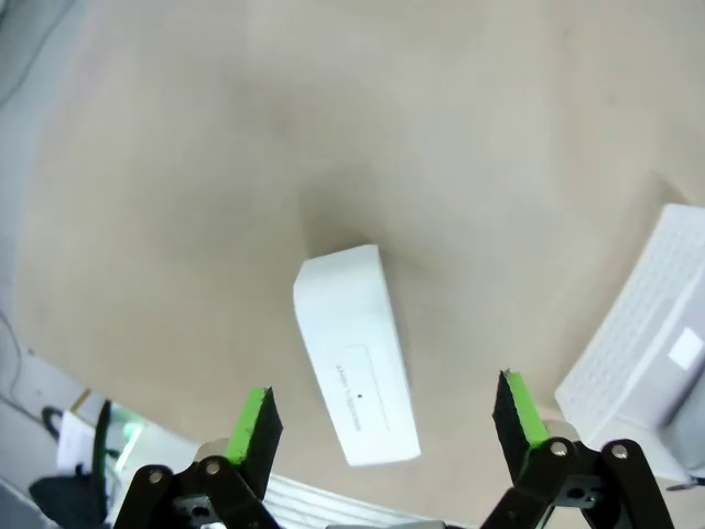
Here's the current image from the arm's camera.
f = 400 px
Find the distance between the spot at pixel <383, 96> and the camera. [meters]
Close to 0.235 meters.
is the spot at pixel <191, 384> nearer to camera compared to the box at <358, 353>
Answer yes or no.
No
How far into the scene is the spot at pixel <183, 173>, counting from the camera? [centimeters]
24.7 centimeters or so.
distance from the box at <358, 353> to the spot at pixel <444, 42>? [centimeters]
I'd say 19.9 centimeters.
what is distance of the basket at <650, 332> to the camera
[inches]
Its depth is about 8.9 inches.
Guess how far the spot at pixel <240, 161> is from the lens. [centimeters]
Estimated at 24.6 centimeters.
